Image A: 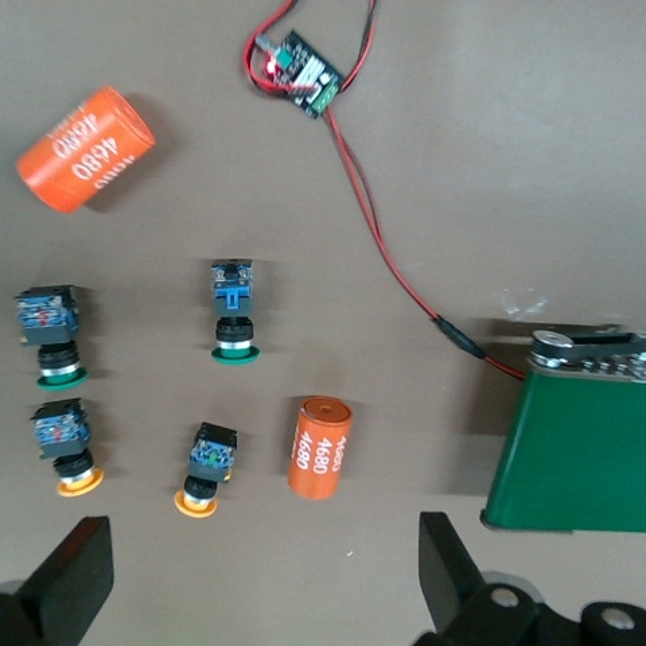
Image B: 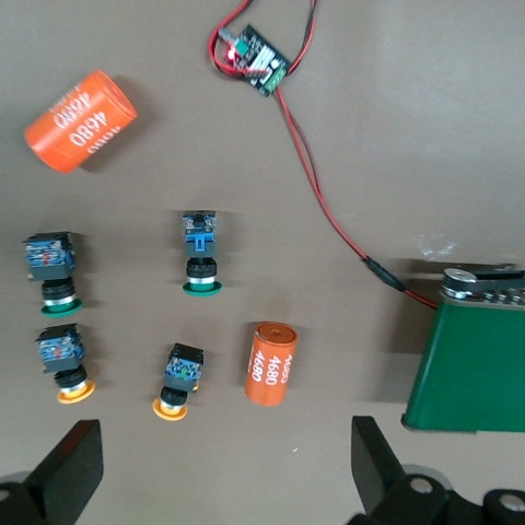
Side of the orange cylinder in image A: left.
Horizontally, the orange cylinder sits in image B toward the left.
